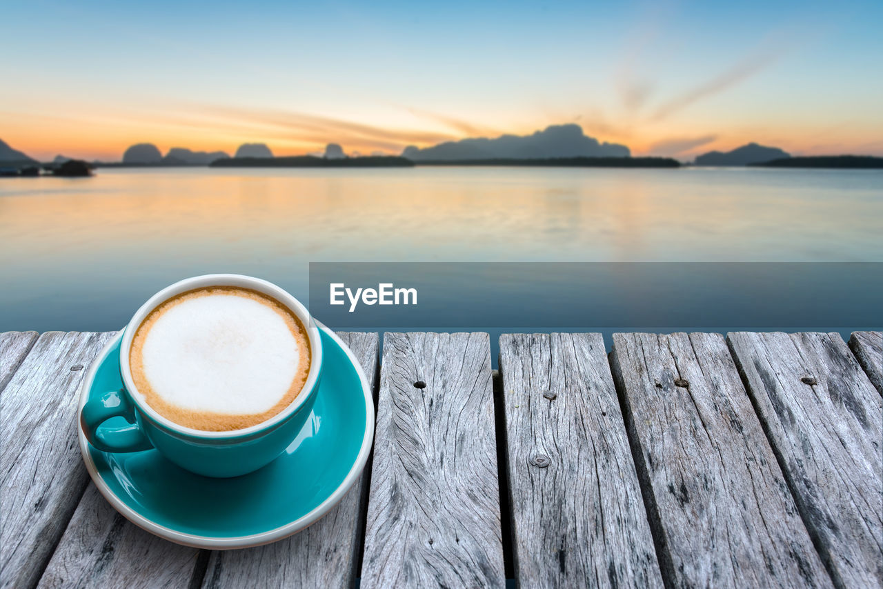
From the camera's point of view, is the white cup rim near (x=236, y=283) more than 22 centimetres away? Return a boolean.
true
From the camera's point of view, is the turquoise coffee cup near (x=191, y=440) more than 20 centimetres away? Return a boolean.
true
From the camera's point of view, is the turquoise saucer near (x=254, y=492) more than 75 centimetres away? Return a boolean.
false
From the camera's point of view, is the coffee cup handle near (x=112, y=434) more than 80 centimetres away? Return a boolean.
false
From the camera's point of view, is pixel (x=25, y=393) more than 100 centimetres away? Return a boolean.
false
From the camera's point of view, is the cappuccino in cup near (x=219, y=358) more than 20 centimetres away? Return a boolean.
true
